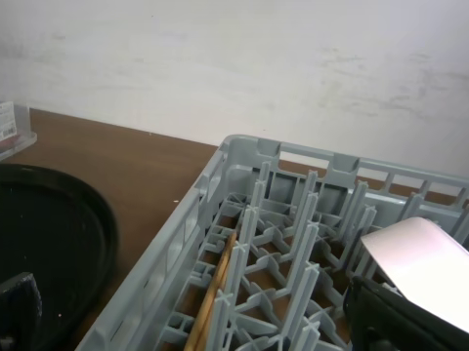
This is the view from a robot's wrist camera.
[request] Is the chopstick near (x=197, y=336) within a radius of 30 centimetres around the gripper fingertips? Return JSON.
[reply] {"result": true}
